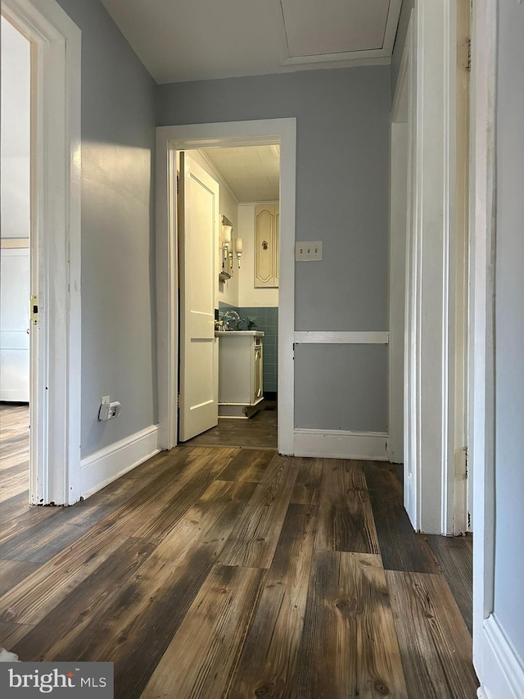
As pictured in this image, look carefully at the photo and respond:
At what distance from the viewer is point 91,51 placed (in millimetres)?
2102

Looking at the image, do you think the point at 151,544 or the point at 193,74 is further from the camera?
the point at 193,74

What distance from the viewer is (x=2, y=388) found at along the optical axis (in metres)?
5.20

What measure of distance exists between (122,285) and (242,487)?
1.24 meters

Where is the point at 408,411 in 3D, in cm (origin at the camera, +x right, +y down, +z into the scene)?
(61, 26, 187)

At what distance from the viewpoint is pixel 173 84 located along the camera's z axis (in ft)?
9.50

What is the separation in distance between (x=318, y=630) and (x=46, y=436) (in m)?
1.37

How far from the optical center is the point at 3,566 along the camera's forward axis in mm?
1374

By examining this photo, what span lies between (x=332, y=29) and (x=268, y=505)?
8.11ft

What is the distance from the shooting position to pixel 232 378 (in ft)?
14.5

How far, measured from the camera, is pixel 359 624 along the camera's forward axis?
1103 mm

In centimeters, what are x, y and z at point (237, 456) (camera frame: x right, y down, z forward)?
(-15, 66, 275)

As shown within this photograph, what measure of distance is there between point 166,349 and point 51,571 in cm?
166

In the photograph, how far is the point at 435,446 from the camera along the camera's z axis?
1637 mm

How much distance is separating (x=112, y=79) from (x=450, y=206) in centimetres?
184

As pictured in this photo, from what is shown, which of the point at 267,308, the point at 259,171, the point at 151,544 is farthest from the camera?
the point at 267,308

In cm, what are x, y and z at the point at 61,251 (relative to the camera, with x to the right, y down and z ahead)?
(-85, -42, 190)

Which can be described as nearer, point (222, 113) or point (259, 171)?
point (222, 113)

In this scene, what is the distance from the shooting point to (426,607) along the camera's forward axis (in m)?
1.17

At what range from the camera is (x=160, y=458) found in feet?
8.85

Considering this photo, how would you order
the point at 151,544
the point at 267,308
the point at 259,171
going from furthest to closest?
1. the point at 267,308
2. the point at 259,171
3. the point at 151,544

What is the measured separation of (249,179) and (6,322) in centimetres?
329

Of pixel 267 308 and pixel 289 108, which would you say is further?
pixel 267 308
